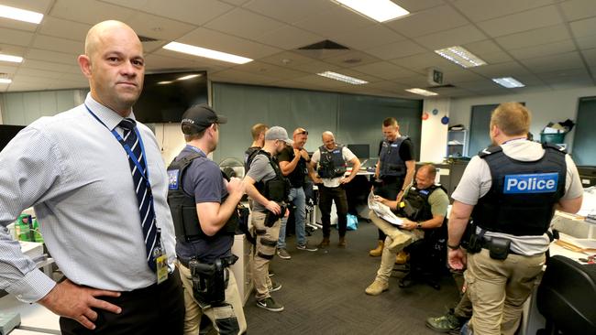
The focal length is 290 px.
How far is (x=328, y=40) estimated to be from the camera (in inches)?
128

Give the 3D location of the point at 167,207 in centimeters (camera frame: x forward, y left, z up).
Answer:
(103, 47, -14)

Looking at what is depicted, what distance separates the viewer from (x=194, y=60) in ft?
13.3

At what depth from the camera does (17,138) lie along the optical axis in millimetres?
704

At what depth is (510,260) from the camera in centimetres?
154

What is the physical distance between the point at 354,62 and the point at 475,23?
168 centimetres

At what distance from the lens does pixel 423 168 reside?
8.61 feet

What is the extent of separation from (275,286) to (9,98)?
7.81 metres

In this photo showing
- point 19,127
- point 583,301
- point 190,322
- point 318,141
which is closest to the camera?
point 583,301

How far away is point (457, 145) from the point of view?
773cm

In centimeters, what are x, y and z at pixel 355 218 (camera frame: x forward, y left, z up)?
(482, -96, -85)

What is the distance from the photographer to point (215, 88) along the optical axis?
542cm

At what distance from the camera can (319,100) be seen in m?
6.69

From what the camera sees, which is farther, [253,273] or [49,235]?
[253,273]

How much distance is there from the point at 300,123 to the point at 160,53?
3343 mm

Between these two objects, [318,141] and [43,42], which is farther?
[318,141]

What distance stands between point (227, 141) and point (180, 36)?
266cm

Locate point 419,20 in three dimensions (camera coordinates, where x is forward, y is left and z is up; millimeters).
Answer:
(2723, -1148, 1391)

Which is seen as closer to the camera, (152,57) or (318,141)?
(152,57)

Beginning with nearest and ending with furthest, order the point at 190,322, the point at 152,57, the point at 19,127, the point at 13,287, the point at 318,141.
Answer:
the point at 13,287 → the point at 190,322 → the point at 19,127 → the point at 152,57 → the point at 318,141

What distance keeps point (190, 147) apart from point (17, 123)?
7704 mm

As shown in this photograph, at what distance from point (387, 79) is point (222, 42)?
325cm

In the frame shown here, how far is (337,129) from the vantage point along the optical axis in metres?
7.06
